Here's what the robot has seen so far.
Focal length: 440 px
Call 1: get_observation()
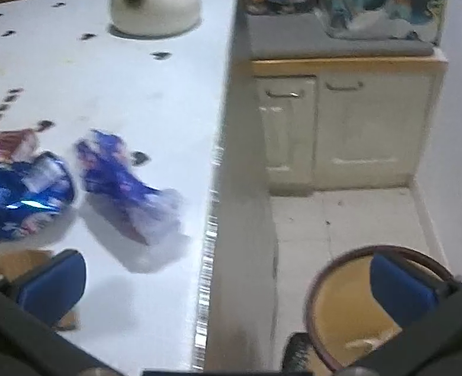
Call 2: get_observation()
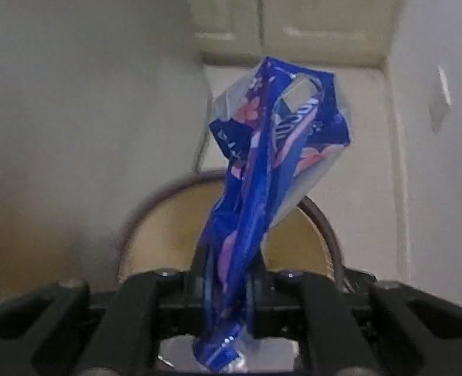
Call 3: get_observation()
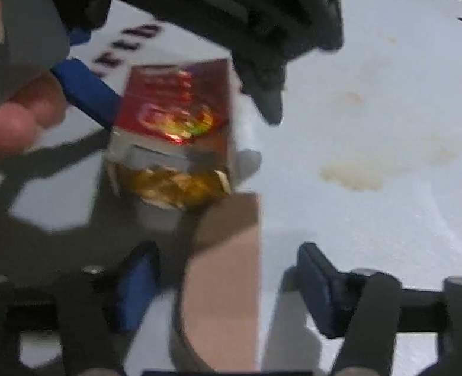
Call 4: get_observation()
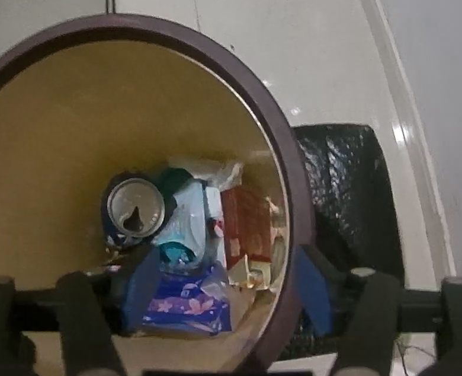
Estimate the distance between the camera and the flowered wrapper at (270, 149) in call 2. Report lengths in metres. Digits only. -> 0.128
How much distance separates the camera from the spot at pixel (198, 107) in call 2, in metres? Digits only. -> 1.059
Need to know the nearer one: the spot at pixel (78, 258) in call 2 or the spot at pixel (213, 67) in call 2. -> spot at pixel (78, 258) in call 2
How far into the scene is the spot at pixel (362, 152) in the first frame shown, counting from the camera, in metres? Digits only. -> 1.346
